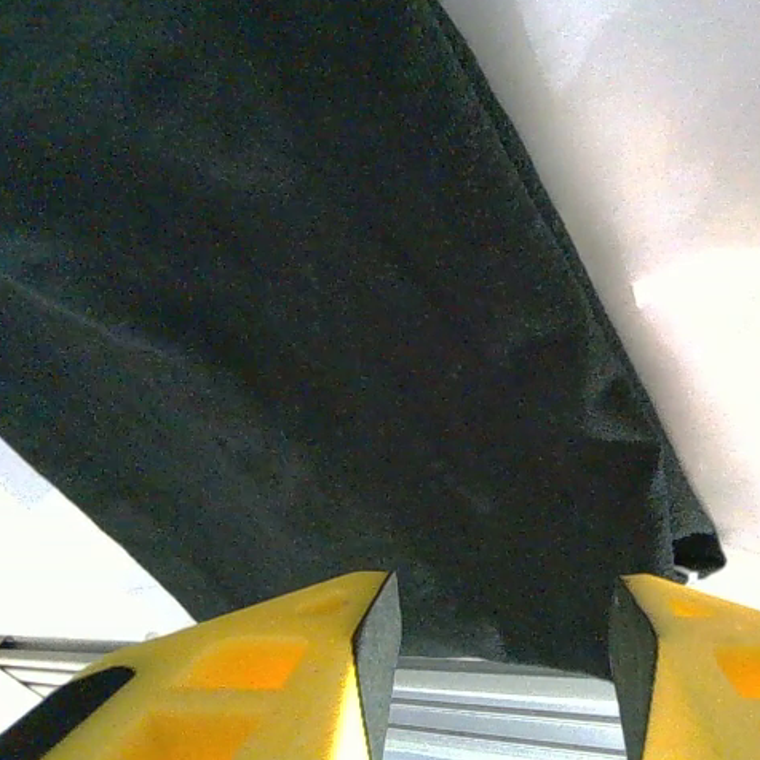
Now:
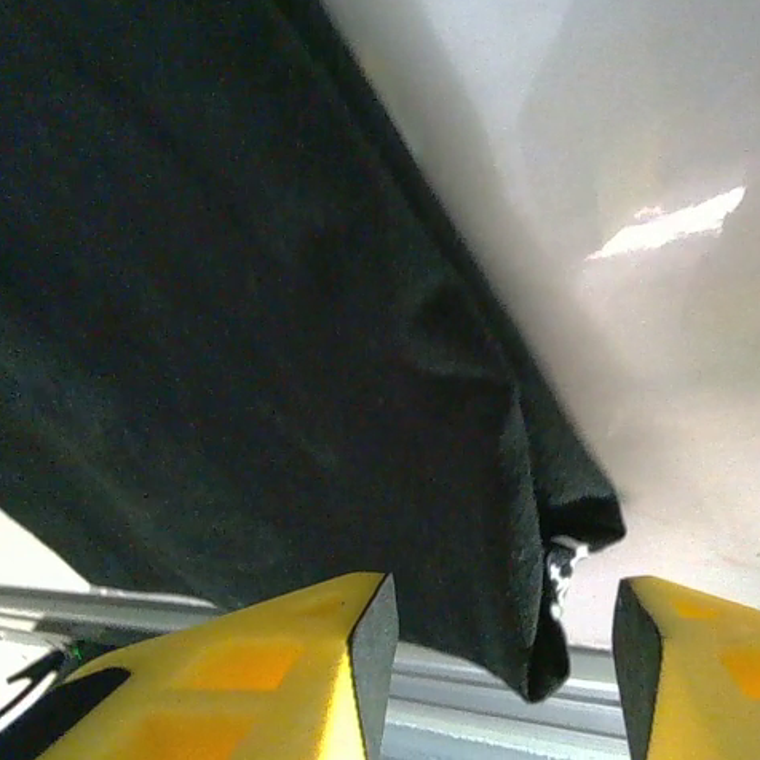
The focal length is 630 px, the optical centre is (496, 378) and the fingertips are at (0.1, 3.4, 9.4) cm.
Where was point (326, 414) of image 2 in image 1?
[486, 472]
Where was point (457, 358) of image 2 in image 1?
[622, 429]
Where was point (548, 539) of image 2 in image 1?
[666, 568]
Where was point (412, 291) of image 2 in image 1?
[596, 382]
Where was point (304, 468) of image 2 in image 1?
[462, 515]
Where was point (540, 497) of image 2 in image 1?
[672, 535]
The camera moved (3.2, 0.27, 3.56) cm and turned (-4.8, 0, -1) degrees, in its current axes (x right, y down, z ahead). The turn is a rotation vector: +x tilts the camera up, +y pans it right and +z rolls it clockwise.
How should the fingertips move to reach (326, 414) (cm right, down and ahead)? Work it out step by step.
Same point in image 1: (486, 472)
Lens distortion: small
With the camera's turn undone = (486, 472) rotated by (4.8, 0, 1) degrees = (485, 418)
Shift in x = 485 - 326 = 159 px
Pixels from centre = 485 - 496 = -11 px
Depth = (focal length * move right - pixels from centre * move ahead) / shift = (630 * 3.2 - (-11) * 3.56) / 159 = (2016 - (-39.16)) / 159 = 2055.16 / 159 = 12.9 cm
Right of the camera = (x - centre x) * depth / focal length = (326 - 496) * 12.9 / 630 = -3.5 cm
Down from the camera = (y - centre y) * depth / focal length = (414 - 378) * 12.9 / 630 = 0.7 cm
From the fingertips = (right, down, depth) - fingertips = (-3.5, 0.7, 12.9) - (0.1, 3.4, 9.4) = (-3.6, -2.7, 3.5) cm
If I closed now, would that point be between the fingertips? no
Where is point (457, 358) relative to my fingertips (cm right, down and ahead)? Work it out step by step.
Same point in image 1: (622, 429)
Lens distortion: small
With the camera's turn undone = (622, 429) rotated by (4.8, 0, 1) degrees = (621, 378)
Shift in x = 621 - 457 = 164 px
Pixels from centre = 621 - 496 = 125 px
Depth = (focal length * move right - pixels from centre * move ahead) / shift = (630 * 3.2 - 125 * 3.56) / 164 = (2016 - 445) / 164 = 1571 / 164 = 9.6 cm
Right of the camera = (x - centre x) * depth / focal length = (457 - 496) * 9.6 / 630 = -0.6 cm
Down from the camera = (y - centre y) * depth / focal length = (358 - 378) * 9.6 / 630 = -0.3 cm
From the fingertips = (right, down, depth) - fingertips = (-0.6, -0.3, 9.6) - (0.1, 3.4, 9.4) = (-0.7, -3.7, 0.2) cm
If I closed now, would that point be between the fingertips? no
